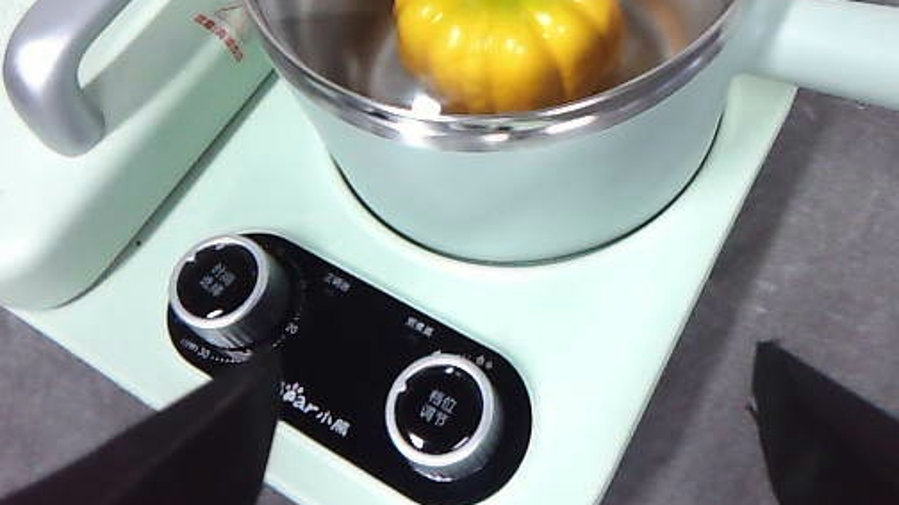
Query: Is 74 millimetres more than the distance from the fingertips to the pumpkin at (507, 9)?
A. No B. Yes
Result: A.
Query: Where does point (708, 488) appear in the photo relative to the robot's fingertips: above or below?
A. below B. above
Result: A.
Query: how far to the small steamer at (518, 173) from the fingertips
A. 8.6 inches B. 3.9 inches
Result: B.
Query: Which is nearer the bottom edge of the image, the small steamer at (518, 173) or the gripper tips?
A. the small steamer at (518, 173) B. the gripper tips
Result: B.
